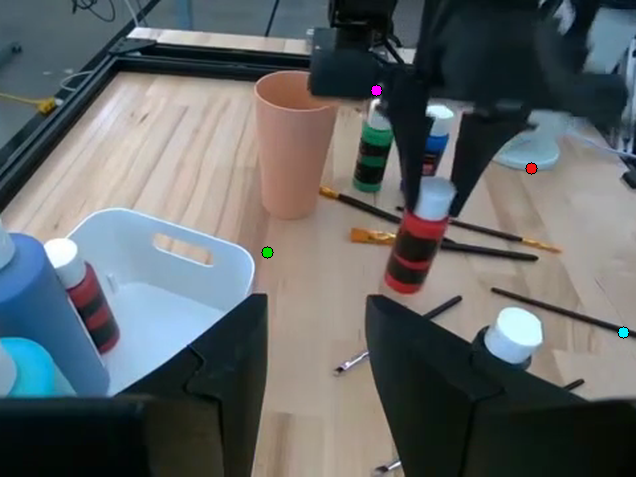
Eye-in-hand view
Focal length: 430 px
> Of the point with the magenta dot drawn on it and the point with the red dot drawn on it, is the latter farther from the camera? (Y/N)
Y
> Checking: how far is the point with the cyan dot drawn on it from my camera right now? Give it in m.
0.391 meters
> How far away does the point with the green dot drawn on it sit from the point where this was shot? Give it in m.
0.415 meters
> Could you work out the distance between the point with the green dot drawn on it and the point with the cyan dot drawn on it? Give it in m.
0.320 meters
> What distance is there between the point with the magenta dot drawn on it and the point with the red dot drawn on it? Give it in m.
0.369 meters
